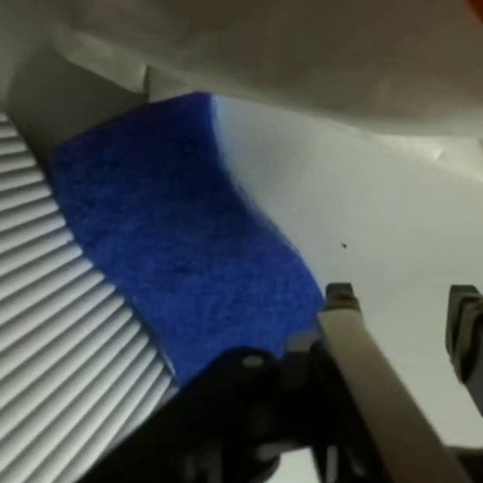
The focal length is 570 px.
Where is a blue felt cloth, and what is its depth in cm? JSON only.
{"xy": [196, 260], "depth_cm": 21.1}
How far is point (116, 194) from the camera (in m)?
0.208
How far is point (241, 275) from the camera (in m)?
0.211
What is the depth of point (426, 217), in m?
0.203
